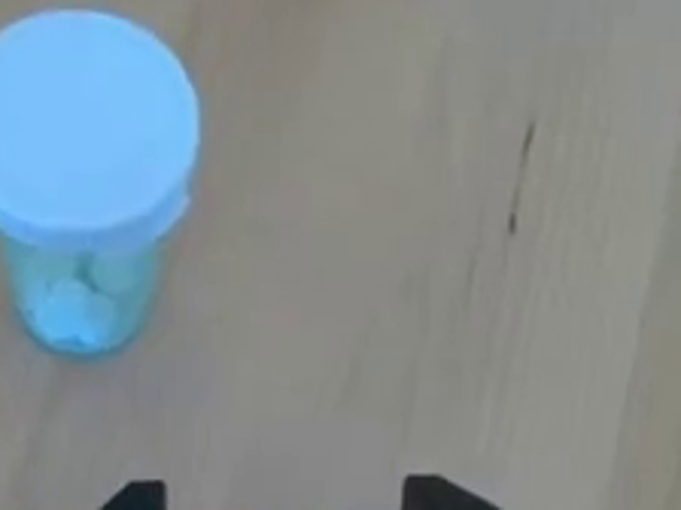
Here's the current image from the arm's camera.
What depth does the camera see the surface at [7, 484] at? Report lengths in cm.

Close to 14.4 centimeters.

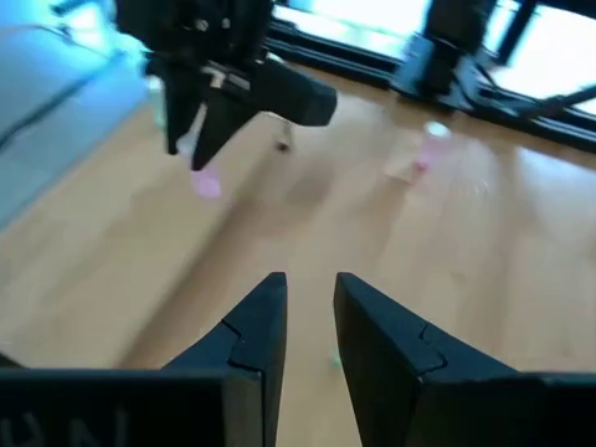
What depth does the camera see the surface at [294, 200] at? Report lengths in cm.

Close to 52.2 centimeters.

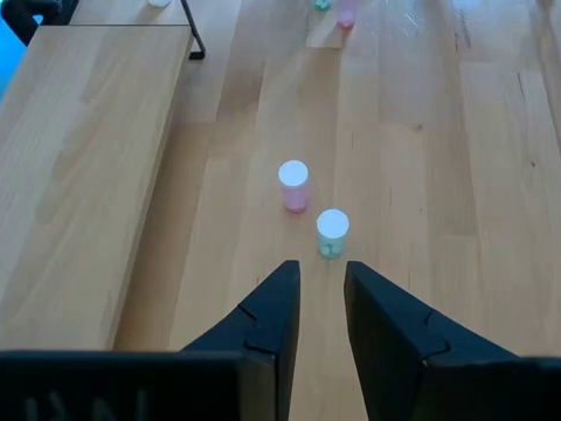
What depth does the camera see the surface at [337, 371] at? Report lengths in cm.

Close to 32.3 centimeters.

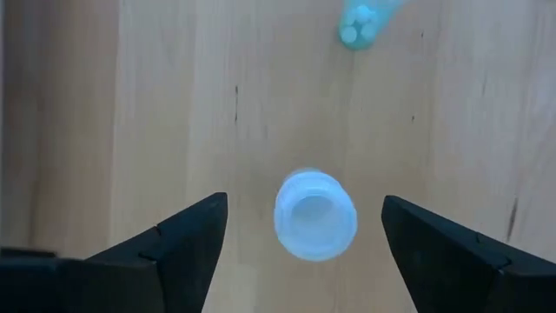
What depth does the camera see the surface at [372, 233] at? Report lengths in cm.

Close to 16.5 centimeters.

